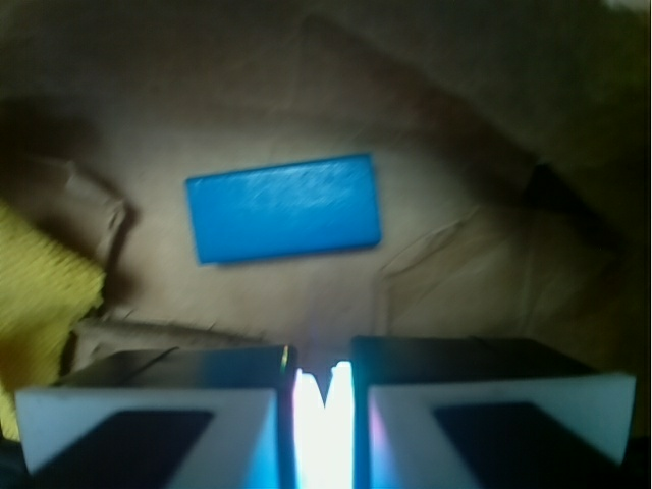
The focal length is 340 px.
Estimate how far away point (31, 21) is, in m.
0.095
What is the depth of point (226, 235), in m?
0.109
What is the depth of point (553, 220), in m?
0.109
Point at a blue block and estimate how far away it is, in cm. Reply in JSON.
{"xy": [313, 206], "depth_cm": 10.7}
